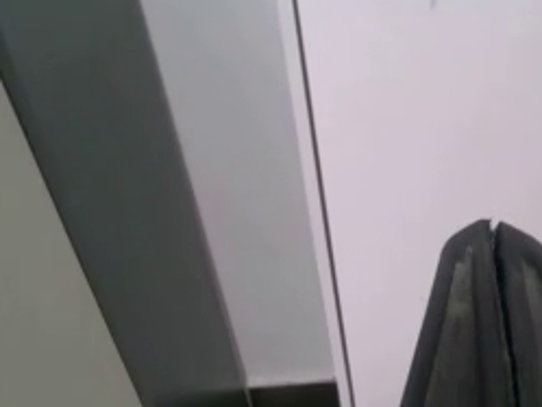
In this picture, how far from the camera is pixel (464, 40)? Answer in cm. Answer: Approximately 46.1 centimeters.
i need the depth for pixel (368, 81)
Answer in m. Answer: The depth is 0.485 meters.
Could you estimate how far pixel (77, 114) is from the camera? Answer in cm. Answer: Looks like 60.0 centimeters.
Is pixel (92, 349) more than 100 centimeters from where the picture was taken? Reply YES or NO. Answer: NO
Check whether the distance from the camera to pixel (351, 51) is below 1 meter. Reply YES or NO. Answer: YES
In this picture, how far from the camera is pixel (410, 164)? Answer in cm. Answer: 51.7 centimeters or so.
